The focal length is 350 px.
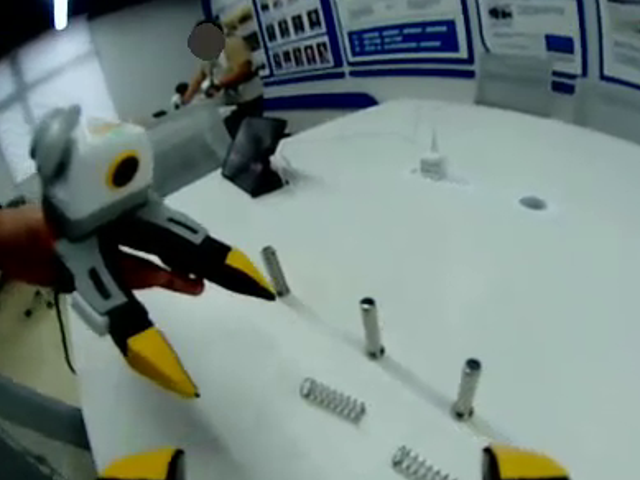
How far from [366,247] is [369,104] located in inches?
106.51

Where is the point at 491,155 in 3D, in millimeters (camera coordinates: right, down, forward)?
(322, -172, 593)

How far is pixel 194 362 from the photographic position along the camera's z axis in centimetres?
30.6

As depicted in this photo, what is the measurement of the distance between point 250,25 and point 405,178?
3751 millimetres

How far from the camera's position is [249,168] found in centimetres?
65.3

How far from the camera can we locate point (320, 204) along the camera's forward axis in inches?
20.94

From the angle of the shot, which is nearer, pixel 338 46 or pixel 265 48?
pixel 338 46

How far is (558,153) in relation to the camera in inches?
22.43

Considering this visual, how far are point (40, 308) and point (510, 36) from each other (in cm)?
391.6

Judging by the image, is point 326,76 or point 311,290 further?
point 326,76

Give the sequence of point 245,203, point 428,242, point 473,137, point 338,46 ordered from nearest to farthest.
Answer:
point 428,242 < point 245,203 < point 473,137 < point 338,46

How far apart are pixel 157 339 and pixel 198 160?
1.404 metres

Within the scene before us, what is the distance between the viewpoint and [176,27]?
146.17 inches

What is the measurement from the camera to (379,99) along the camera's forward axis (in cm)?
270.7

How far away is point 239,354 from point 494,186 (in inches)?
17.03

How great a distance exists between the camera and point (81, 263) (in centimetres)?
17.6

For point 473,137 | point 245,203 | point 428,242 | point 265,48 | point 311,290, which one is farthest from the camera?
point 265,48

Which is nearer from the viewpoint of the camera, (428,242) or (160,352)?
(160,352)

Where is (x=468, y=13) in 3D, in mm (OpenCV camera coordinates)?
(895, -1482, 1709)

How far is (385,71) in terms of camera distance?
2.488 m

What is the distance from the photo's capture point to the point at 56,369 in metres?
1.515

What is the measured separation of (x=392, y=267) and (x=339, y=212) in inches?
6.04

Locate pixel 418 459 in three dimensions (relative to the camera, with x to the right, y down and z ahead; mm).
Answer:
(63, 139, 182)
